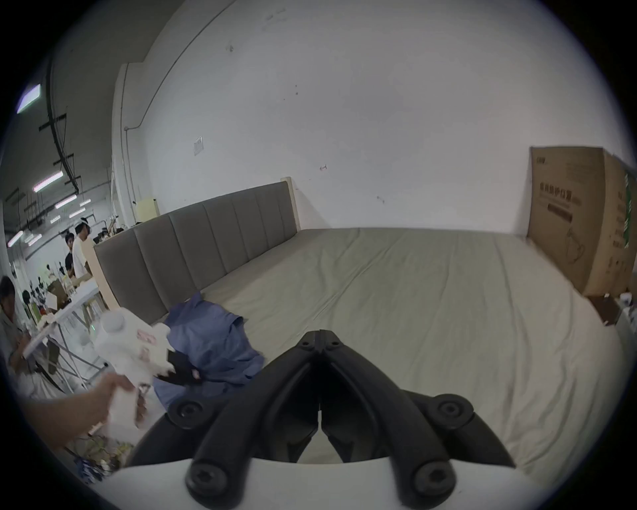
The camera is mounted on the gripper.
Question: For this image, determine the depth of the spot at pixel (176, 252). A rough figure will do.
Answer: 63 cm

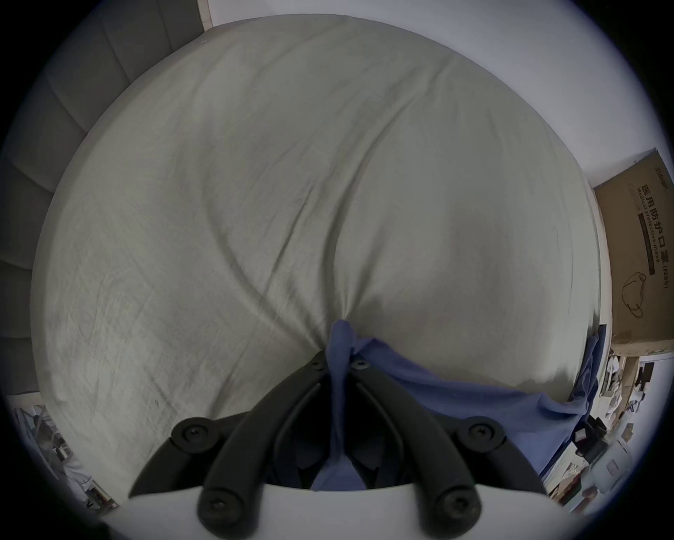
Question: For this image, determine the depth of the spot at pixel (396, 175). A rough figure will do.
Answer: 11 cm

